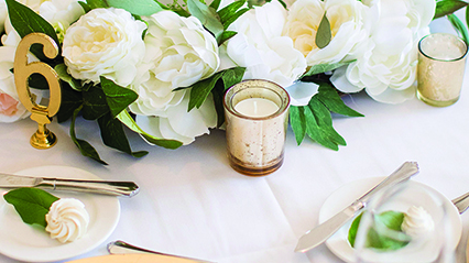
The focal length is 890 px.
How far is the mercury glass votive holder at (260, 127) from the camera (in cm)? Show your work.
Opposite edges: (256, 79), (257, 175)
Real size ≈ 10.5 cm
Size in pixels = √((257 - 256)² + (175 - 79)²) = 96 px
Depth = focal length · real size / size in pixels = 890 · 10.5 / 96 = 97.3 cm
